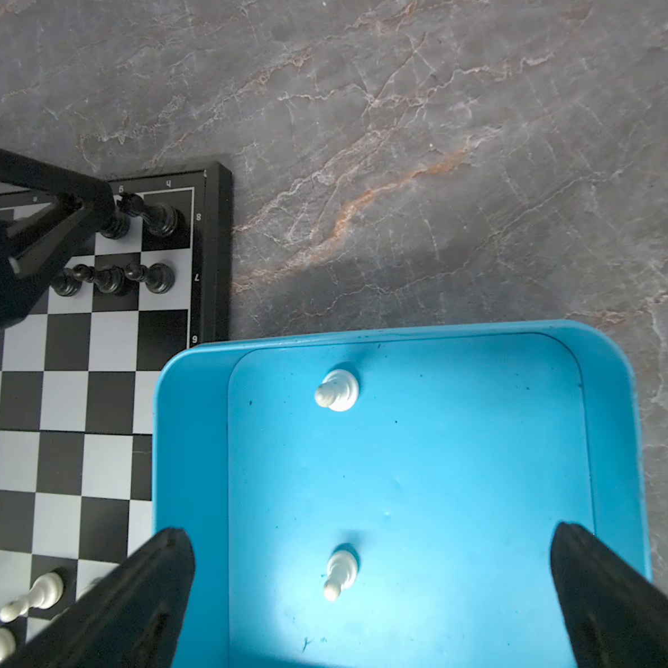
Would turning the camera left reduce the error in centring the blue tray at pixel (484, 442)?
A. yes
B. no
B. no
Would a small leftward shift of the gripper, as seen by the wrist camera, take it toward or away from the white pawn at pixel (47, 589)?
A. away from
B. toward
B. toward
